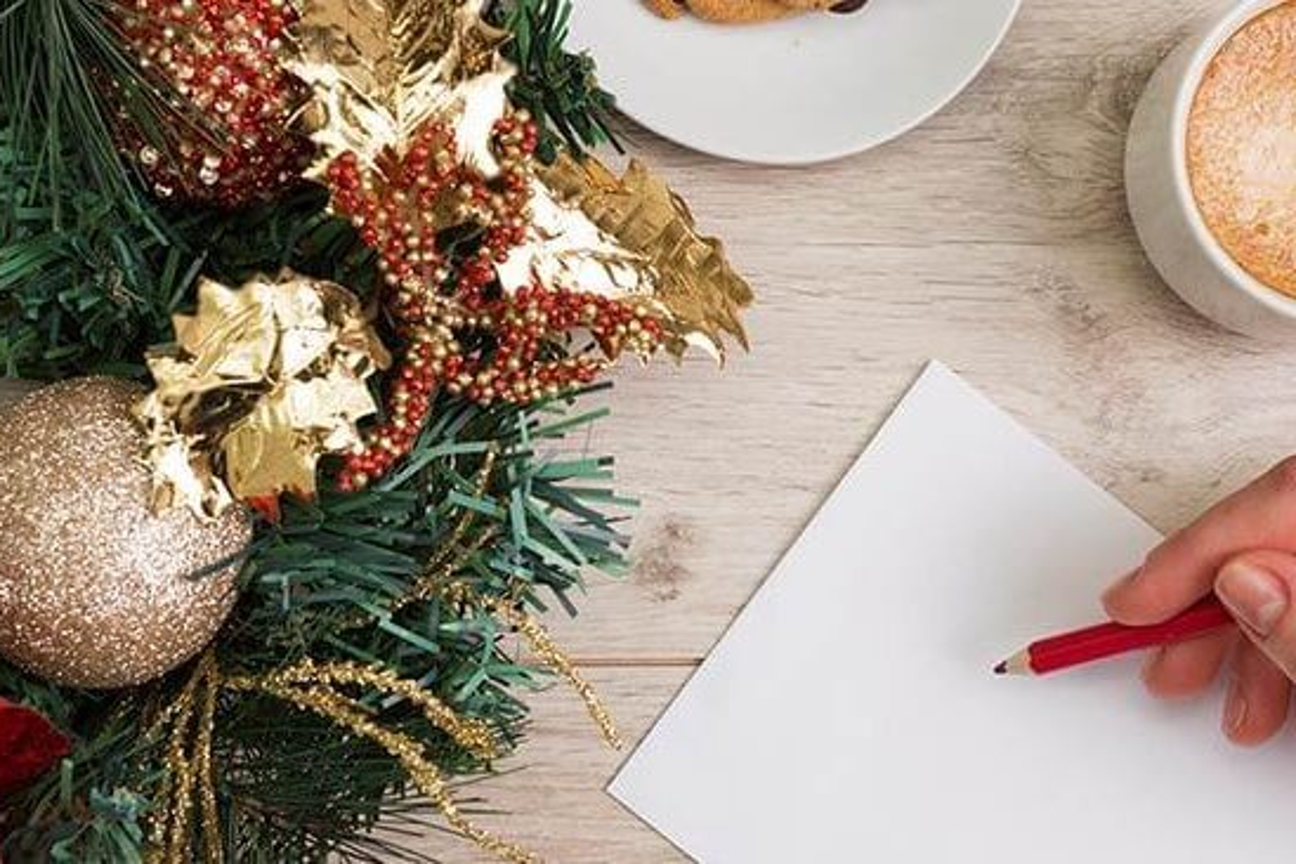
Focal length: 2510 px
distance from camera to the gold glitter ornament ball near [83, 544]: 470 mm.
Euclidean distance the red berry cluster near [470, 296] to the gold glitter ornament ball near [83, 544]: 88 mm.
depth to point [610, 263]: 488 mm.
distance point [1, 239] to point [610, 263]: 125 mm.
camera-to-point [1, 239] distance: 509 mm.
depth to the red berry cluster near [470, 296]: 490 mm.
